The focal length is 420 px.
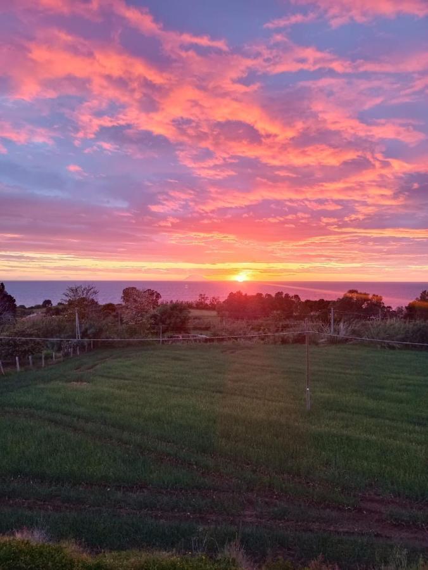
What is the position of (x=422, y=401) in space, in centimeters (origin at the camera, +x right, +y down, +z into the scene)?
(520, 289, 1050)

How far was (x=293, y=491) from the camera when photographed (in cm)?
556

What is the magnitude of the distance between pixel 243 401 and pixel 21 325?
1408 cm

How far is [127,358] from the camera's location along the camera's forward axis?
696 inches

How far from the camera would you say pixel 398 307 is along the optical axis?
30.8 m

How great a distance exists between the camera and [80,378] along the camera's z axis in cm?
1364

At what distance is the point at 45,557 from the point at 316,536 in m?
2.76

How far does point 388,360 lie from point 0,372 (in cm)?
1504

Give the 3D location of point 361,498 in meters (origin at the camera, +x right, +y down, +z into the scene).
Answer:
(1.92, 2.77, 5.47)

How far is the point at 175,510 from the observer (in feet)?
16.9

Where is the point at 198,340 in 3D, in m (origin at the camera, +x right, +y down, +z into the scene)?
(-0.86, 3.06, 23.28)

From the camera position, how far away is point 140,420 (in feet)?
28.1

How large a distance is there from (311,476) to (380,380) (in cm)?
800

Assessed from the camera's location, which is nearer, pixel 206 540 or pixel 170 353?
pixel 206 540

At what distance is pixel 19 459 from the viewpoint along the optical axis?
6.57 meters

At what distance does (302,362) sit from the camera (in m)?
16.5

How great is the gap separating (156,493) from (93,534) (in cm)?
117

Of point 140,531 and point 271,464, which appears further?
point 271,464

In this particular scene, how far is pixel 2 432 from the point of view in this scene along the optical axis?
792 centimetres

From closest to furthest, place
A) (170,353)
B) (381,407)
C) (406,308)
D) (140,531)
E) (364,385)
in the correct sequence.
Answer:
(140,531) < (381,407) < (364,385) < (170,353) < (406,308)

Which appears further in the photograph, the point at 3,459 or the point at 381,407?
the point at 381,407

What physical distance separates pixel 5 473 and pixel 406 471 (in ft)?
19.2

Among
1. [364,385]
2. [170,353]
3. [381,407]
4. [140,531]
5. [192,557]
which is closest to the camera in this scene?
[192,557]
